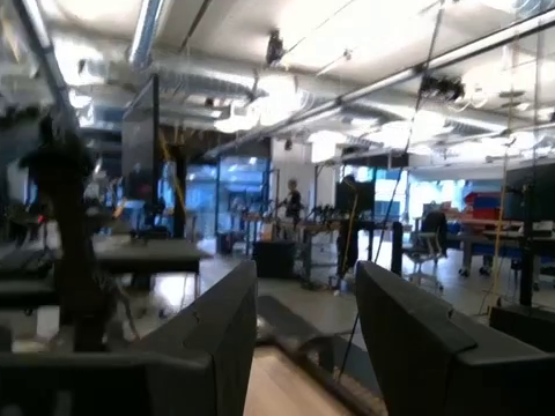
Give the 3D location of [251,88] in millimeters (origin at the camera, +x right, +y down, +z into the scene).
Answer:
(-331, -1521, 4799)

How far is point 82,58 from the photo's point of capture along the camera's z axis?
4101 mm

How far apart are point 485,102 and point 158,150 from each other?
507.6 centimetres

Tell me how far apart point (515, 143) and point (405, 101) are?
5.224 feet

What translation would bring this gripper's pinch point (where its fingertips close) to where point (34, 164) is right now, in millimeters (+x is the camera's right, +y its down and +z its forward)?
(-350, -80, 411)

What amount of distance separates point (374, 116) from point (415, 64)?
51.74 inches

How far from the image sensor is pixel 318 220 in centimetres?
513.5

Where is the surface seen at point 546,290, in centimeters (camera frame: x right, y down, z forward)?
(288.3, 88.7, 398.6)

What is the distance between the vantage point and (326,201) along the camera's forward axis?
18.236ft

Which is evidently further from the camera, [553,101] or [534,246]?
[553,101]

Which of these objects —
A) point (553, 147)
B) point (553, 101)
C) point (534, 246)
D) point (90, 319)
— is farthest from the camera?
point (553, 147)

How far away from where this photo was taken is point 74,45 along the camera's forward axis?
3912 mm

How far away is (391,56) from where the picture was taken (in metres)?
4.207

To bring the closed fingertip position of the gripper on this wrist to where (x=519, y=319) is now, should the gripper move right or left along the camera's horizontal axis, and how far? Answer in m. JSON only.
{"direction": "right", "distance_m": 1.313}

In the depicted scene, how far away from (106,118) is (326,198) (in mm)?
3203

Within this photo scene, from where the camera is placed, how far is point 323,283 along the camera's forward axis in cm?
482.4

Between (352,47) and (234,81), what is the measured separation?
1.458m

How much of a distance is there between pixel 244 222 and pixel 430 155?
2.897m

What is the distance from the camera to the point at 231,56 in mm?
4462

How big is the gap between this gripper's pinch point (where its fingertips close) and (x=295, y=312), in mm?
3864

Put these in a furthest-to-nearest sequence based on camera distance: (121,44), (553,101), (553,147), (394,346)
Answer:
(553,147) → (553,101) → (121,44) → (394,346)

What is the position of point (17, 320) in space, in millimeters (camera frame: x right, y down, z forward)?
(-629, 273, 897)

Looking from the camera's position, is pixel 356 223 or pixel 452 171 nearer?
pixel 356 223

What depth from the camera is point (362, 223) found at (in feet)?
15.190

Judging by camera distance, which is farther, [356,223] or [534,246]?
[356,223]

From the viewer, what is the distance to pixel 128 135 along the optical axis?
1383 mm

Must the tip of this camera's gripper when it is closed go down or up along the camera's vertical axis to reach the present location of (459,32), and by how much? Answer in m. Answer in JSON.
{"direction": "up", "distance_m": 1.723}
